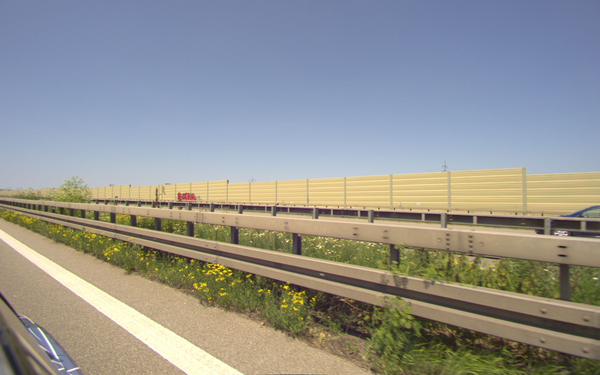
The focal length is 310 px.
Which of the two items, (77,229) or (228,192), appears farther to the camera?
(228,192)

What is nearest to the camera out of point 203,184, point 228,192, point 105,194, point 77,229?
point 77,229

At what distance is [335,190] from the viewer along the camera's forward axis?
3281 cm

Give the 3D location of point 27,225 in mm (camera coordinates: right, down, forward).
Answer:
(-10422, 1480, 12156)

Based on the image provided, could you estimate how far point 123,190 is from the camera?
7023 cm

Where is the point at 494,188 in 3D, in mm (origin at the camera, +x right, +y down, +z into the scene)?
(14912, 123, 23394)

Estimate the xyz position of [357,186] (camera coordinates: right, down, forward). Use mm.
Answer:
(6181, 6, 31128)

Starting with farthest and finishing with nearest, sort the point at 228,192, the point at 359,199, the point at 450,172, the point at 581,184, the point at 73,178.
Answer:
1. the point at 228,192
2. the point at 359,199
3. the point at 450,172
4. the point at 581,184
5. the point at 73,178

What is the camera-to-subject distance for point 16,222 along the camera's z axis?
44.7 feet

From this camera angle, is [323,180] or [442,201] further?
[323,180]

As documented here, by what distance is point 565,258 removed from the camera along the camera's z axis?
214 cm

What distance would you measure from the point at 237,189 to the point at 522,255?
42283 mm

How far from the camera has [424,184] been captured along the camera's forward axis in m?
26.8

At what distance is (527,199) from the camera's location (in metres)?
22.1

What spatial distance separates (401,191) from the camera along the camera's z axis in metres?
28.1

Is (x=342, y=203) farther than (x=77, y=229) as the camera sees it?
Yes

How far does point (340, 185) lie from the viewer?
32.4 meters

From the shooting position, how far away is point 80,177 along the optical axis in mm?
12076

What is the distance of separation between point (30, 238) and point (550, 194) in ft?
93.0

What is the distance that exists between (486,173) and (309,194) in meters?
17.3

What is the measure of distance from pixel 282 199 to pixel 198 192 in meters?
18.7

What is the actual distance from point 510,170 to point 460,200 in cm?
394

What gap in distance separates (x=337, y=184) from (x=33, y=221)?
25.2 m
